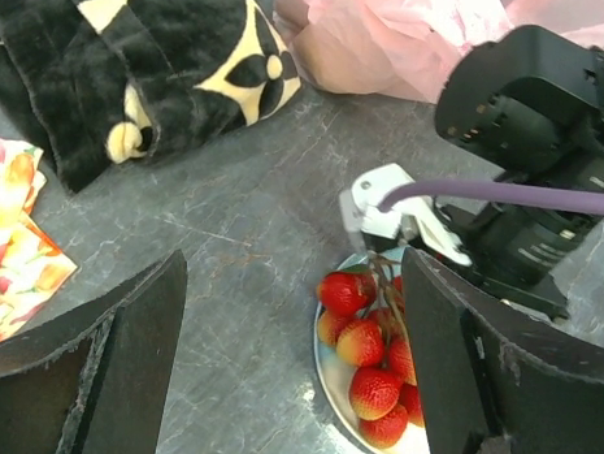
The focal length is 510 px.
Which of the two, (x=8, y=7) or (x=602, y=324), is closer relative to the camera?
(x=8, y=7)

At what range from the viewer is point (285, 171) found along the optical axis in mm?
522

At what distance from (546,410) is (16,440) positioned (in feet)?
0.216

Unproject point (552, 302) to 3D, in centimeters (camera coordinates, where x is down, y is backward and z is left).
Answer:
(4.6, -31.5, -15.4)

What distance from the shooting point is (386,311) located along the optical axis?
413 millimetres

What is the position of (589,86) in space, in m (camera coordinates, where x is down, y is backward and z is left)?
(-0.065, -0.231, -0.133)

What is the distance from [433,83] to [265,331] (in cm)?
25.1

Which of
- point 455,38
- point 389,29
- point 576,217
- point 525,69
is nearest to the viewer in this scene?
point 525,69

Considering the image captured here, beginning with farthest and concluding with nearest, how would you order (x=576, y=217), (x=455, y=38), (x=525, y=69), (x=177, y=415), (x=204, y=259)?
(x=204, y=259)
(x=177, y=415)
(x=455, y=38)
(x=576, y=217)
(x=525, y=69)

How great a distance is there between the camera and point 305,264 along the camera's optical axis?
0.489 metres

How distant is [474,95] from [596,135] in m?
0.058

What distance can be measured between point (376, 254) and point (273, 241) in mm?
199

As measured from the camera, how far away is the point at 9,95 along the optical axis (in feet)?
1.534

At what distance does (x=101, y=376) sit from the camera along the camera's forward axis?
0.288ft

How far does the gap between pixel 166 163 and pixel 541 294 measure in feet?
1.137

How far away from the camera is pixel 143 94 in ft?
1.426

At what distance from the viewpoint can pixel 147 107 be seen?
429 millimetres

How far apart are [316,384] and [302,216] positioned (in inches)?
6.22

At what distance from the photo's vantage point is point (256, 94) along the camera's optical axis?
0.478m

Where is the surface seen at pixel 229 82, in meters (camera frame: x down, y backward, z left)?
(-0.132, -0.458, 0.067)

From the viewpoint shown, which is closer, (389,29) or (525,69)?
(525,69)

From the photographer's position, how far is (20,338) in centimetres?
8.5

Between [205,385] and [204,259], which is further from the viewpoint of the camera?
[204,259]
